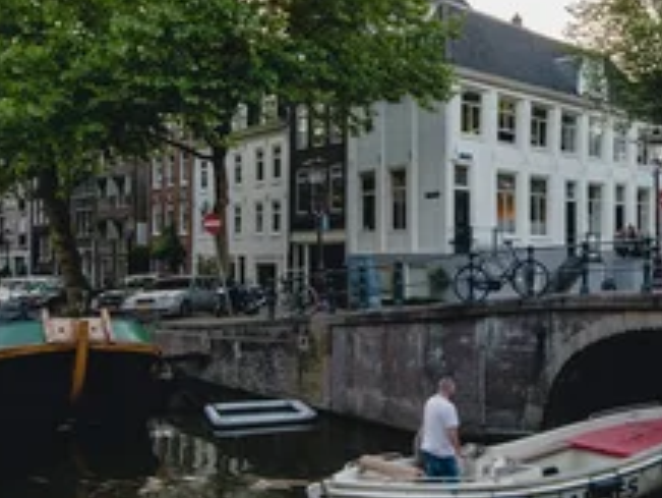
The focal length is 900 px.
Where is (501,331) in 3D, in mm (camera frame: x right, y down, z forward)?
(3524, 1700, 18328)

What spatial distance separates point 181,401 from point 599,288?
11963 millimetres

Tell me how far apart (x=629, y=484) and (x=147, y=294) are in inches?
905

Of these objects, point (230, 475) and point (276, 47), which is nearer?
point (230, 475)

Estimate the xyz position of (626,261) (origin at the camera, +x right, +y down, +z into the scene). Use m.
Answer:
(6.12, 0.25, 17.99)

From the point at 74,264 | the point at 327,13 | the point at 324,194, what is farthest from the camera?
the point at 324,194

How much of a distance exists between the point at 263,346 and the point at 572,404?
30.0 feet

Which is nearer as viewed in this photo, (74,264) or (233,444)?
(233,444)

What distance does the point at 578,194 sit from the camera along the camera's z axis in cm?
3573

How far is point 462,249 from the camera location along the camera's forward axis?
902 inches

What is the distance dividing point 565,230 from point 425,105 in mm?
11173

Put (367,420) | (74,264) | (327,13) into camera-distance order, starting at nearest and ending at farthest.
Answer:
(367,420)
(327,13)
(74,264)

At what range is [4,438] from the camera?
21325 millimetres

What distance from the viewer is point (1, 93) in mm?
25032

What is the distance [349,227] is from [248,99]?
39.6 feet

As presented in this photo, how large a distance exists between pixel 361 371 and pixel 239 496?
678cm

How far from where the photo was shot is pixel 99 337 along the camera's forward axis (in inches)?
820

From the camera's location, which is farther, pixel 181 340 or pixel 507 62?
pixel 507 62

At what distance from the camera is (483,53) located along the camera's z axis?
34.2 meters

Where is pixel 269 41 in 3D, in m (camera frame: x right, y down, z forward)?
(-1.34, -5.19, 23.85)

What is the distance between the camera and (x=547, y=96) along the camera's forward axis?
3452 cm

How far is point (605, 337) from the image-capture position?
54.2 feet

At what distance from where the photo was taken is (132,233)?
5421cm
